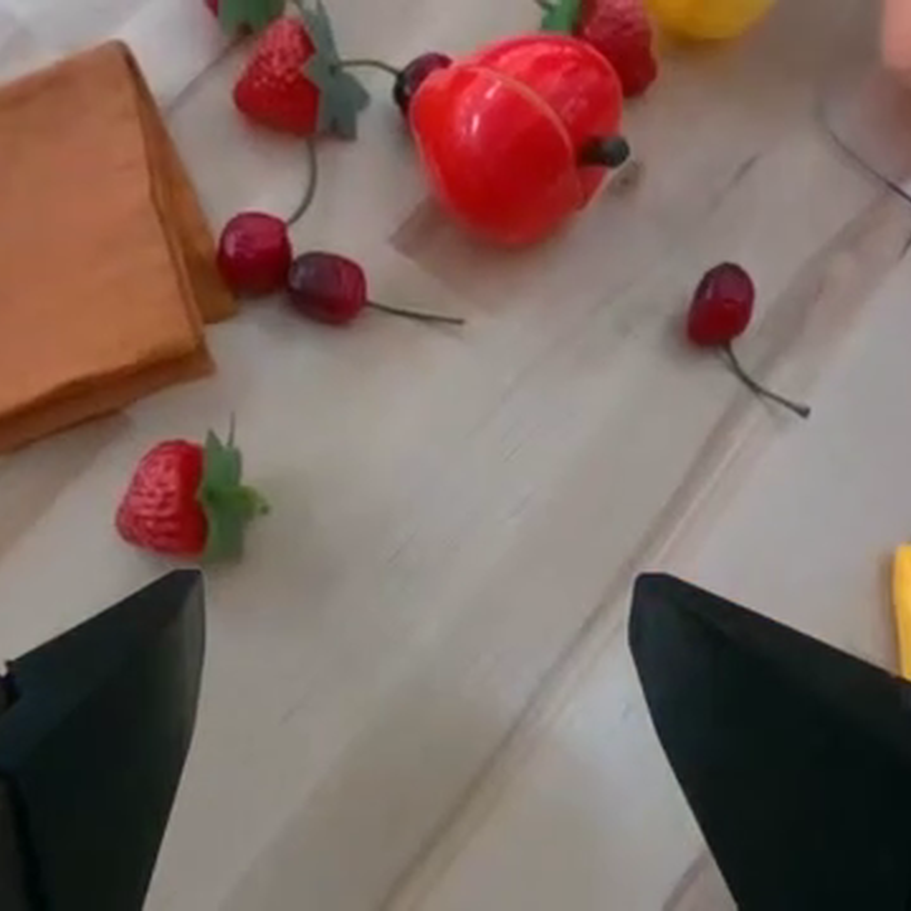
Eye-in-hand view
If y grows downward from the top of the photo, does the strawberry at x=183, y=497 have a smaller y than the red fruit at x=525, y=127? No
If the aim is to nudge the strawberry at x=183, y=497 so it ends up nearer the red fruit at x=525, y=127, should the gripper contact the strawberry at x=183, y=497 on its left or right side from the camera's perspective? Left
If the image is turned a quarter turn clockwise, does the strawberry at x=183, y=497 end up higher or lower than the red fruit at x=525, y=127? Higher
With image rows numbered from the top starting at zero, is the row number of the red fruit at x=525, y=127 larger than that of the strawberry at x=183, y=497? No
